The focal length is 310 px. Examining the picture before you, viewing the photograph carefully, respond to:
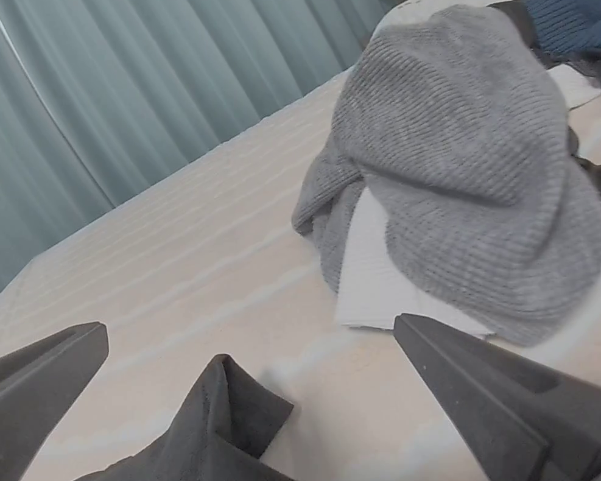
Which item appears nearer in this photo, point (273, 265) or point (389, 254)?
point (389, 254)

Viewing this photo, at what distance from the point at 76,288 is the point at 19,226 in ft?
4.255

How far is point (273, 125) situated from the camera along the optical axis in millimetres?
770

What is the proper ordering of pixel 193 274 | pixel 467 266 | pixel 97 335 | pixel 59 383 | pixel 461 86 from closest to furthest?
pixel 59 383
pixel 97 335
pixel 467 266
pixel 461 86
pixel 193 274

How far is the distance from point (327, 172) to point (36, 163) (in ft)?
4.999

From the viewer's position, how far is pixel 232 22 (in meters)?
1.023

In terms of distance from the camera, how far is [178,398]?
19.7 centimetres

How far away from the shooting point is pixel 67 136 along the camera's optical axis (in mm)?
1077

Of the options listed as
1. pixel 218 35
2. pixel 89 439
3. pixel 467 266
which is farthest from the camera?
pixel 218 35

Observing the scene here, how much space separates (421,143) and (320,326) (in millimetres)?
122

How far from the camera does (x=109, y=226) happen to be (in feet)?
2.502

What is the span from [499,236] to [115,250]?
1.988 ft

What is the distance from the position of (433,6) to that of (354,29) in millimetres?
721

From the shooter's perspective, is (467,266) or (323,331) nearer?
(467,266)

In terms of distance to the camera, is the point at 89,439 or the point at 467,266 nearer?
the point at 467,266

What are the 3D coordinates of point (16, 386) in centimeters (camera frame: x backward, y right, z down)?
(-4.8, -5.6, 3.5)

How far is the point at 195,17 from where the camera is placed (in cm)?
97.8

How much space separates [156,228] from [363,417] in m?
0.496

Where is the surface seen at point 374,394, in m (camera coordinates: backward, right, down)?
(-0.152, 0.037, 0.075)

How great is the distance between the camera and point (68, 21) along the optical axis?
2.754 ft

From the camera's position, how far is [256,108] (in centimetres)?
120.6

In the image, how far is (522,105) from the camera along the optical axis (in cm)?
11.6

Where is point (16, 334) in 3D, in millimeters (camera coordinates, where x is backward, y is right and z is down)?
(-418, -477, 196)
